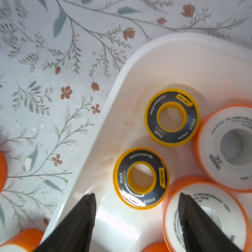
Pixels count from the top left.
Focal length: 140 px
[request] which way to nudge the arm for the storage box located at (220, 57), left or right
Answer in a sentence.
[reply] In this image, the storage box located at (220, 57) sits on the gripper's right.
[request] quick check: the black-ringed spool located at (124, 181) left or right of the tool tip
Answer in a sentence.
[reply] From the hand's current position, the black-ringed spool located at (124, 181) is to the left.
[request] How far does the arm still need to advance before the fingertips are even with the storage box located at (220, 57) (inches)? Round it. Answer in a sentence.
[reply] Ignoring sideways offset, the storage box located at (220, 57) is ahead of the fingertips along the approach axis by 2 inches.
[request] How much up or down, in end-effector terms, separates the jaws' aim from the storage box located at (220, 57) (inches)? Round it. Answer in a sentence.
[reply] The gripper's vertical error to the storage box located at (220, 57), expressed in its own frame, is 3 inches up.
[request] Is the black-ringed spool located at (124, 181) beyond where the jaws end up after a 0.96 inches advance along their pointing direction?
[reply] yes
